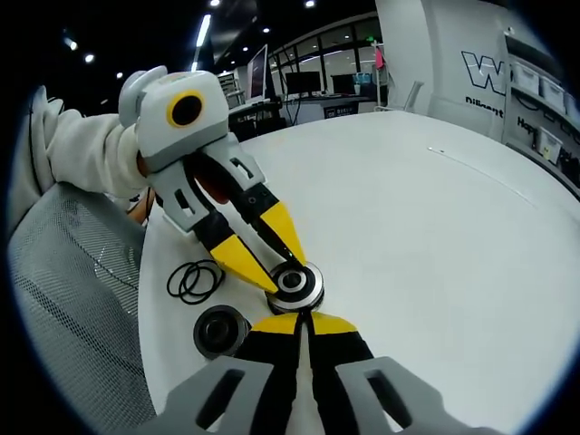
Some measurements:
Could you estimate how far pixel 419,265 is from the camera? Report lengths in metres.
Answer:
Roughly 0.137 metres
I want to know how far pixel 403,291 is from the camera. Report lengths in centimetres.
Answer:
Roughly 12.3 centimetres
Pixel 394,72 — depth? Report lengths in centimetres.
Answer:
Roughly 156.4 centimetres
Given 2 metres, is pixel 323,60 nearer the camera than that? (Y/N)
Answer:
N
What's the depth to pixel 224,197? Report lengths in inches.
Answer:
Roughly 6.7 inches
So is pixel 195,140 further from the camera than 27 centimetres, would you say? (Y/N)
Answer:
N
